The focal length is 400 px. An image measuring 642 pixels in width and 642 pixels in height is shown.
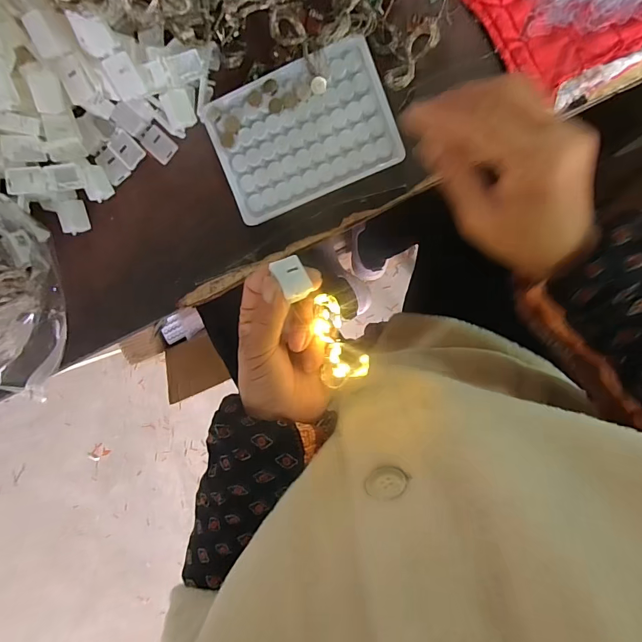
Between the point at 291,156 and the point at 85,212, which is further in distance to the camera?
the point at 85,212

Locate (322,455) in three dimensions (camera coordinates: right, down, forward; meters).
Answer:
(0.001, 0.092, 0.274)

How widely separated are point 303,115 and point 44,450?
1.335 metres

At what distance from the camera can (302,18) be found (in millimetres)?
282

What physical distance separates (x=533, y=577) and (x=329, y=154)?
0.913 ft

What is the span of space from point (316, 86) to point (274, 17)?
0.053 m

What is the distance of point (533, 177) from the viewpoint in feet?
0.713

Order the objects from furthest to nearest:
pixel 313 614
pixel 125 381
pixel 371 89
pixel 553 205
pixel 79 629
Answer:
pixel 79 629
pixel 125 381
pixel 371 89
pixel 553 205
pixel 313 614

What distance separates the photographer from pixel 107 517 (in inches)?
47.26

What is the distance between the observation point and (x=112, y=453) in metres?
1.184

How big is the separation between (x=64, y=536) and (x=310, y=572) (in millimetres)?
1421

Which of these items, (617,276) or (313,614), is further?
(617,276)

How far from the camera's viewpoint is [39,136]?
1.009ft

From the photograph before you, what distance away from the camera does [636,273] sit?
23.1cm

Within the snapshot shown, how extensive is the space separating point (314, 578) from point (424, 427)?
10.3 cm

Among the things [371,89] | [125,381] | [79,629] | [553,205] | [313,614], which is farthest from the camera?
[79,629]

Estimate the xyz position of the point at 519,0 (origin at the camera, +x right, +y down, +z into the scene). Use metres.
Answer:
(0.141, -0.227, 0.284)

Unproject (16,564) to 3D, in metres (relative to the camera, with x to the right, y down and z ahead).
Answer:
(-1.000, 0.800, 1.315)

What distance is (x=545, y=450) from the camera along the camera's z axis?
0.674 feet

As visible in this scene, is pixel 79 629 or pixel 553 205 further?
pixel 79 629

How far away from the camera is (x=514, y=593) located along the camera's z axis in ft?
0.534

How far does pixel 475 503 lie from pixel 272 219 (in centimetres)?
23.9

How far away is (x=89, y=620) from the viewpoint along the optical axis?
1.322 m
